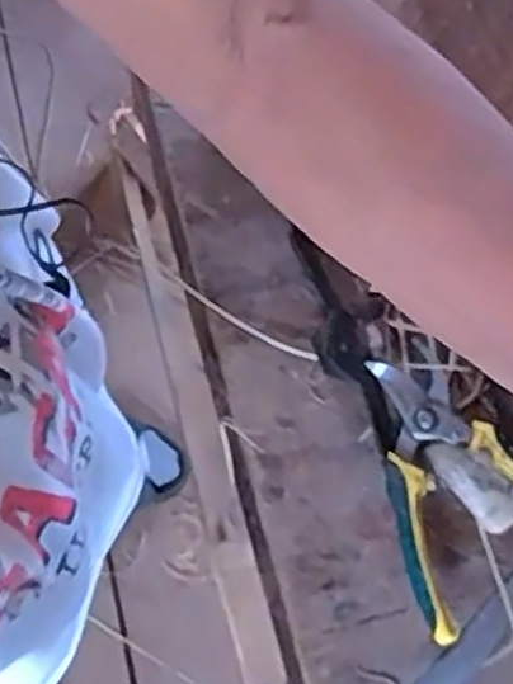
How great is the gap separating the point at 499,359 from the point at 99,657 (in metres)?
1.063

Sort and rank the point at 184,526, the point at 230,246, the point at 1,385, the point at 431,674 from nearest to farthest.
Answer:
the point at 1,385
the point at 431,674
the point at 230,246
the point at 184,526

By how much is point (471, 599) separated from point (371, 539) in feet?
0.245

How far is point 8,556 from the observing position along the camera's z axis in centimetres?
36.4

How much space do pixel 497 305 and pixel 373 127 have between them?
0.072 metres

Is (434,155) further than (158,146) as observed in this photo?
No

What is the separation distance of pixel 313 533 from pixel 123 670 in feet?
2.378

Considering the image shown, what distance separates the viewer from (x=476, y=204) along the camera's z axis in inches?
12.61

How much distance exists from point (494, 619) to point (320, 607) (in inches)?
4.46

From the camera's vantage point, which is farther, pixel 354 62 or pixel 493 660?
pixel 493 660

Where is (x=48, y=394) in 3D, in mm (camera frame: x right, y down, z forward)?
(-86, 21, 395)

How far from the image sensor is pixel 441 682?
64.5 cm

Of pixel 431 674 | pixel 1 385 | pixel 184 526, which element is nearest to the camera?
pixel 1 385

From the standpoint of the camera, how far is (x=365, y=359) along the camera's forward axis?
0.692 m

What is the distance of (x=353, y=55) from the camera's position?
1.064 feet

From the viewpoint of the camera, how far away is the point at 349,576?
2.172 ft

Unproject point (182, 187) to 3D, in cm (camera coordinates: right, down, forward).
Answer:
(-5.7, -12.0, 73.1)

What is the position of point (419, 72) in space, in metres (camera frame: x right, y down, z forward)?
(0.056, -0.093, 0.328)

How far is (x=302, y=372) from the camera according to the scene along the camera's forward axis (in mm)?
695

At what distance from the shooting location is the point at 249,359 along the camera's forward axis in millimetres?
698

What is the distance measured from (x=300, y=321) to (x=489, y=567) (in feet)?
0.688

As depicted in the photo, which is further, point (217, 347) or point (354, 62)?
point (217, 347)

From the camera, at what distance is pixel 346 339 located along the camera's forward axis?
697 millimetres
